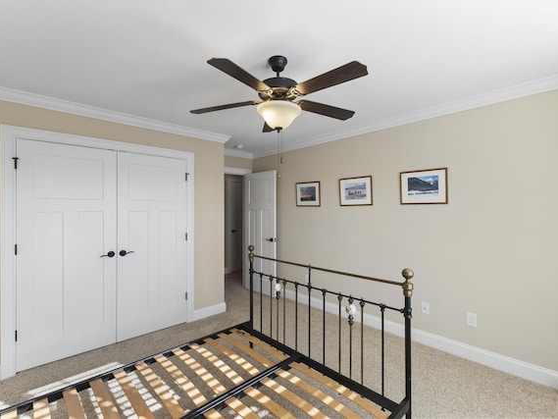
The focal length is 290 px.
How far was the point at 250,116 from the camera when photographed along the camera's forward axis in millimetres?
3083

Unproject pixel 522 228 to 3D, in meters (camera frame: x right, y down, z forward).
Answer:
(2.04, 0.16, 2.41)

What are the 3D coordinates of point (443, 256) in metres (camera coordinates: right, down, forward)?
(1.64, 0.47, 2.86)

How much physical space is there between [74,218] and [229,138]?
6.82ft

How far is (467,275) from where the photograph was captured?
8.91ft

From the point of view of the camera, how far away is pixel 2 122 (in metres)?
2.44

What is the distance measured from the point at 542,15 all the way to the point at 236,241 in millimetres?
5961

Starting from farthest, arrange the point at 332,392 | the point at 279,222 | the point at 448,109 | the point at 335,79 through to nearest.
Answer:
the point at 279,222, the point at 448,109, the point at 332,392, the point at 335,79

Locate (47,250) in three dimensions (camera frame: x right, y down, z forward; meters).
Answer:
(-2.12, 0.38, 2.66)

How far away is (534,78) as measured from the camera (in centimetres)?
224

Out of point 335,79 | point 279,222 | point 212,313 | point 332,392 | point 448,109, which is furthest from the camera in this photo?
point 279,222

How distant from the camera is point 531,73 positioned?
7.06 ft

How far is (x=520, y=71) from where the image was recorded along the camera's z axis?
2.13m

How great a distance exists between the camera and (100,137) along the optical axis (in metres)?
2.94

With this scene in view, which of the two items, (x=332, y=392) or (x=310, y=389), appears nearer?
(x=310, y=389)

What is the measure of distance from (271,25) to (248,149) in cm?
320

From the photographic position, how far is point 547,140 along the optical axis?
229 cm

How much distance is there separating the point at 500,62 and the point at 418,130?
1032 mm

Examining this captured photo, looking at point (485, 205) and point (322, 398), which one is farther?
point (485, 205)

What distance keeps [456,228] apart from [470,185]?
417 mm

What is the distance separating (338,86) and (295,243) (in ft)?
8.26

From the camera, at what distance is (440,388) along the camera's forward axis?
2248 mm

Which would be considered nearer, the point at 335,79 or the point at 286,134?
the point at 335,79
